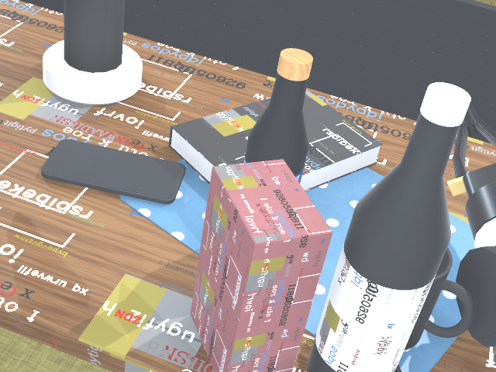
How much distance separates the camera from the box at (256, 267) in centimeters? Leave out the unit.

55.6

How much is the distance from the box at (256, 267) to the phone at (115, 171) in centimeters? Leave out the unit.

35.0

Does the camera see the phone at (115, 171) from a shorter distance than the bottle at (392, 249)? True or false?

false

